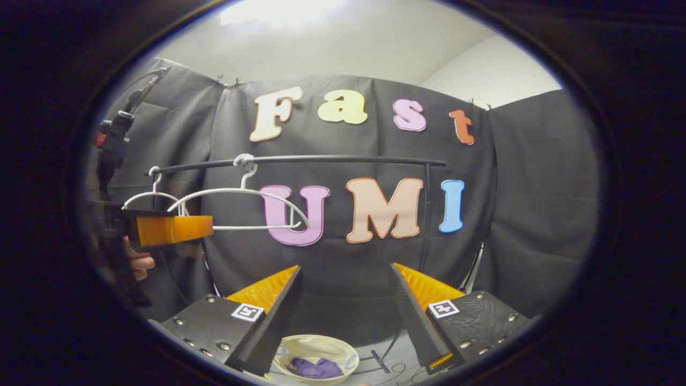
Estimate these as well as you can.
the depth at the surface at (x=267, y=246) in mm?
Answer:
The z-distance from the camera to the surface at (x=267, y=246) is 688 mm.
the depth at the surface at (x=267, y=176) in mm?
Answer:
The z-distance from the camera to the surface at (x=267, y=176) is 714 mm.
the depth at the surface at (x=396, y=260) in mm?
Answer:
The z-distance from the camera to the surface at (x=396, y=260) is 740 mm.
